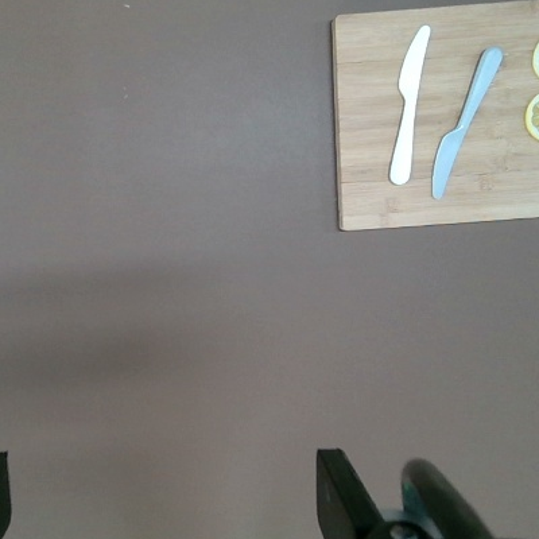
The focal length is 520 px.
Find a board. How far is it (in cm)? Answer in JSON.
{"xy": [477, 111], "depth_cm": 58.3}
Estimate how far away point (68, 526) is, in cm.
67.5
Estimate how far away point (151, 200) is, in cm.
61.2
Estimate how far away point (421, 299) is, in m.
0.627
